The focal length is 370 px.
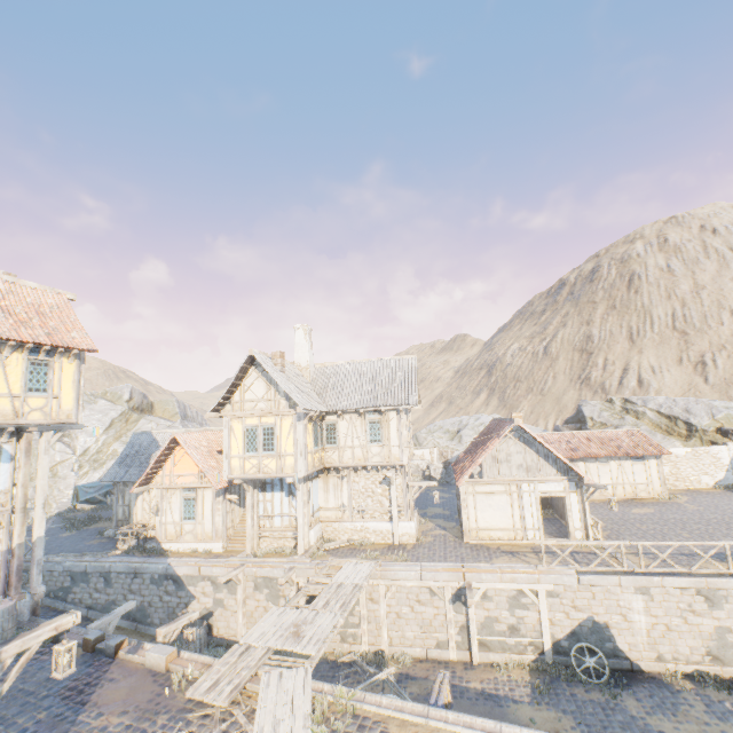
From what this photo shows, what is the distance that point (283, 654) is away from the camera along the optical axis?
15312 millimetres

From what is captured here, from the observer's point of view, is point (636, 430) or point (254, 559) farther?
point (636, 430)

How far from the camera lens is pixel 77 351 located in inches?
584

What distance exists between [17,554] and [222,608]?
827 cm

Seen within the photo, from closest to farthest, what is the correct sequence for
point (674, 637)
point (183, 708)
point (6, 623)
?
1. point (183, 708)
2. point (6, 623)
3. point (674, 637)

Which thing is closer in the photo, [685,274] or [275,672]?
[275,672]

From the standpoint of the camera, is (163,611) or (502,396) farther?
(502,396)

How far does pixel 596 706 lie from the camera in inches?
474

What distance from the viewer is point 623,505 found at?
23.7 meters

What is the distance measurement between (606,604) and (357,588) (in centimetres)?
954

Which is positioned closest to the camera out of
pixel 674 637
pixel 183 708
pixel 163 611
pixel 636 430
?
pixel 183 708

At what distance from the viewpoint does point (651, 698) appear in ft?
40.2

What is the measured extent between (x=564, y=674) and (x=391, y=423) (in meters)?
11.8

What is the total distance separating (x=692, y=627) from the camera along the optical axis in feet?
44.0

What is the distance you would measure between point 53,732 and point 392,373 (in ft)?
56.6

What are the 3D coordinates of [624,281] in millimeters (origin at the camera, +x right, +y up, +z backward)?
(51927, 17155, -73688)

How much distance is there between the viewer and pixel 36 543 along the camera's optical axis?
44.6ft

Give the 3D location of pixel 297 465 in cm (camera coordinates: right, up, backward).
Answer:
(-323, -461, -1706)

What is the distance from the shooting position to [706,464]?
2733 cm

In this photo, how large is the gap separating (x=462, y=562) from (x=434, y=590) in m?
1.74

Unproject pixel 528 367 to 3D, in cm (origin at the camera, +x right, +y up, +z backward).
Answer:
(3245, -11, -7338)

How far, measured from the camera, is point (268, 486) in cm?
1947

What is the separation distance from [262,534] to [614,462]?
2386cm
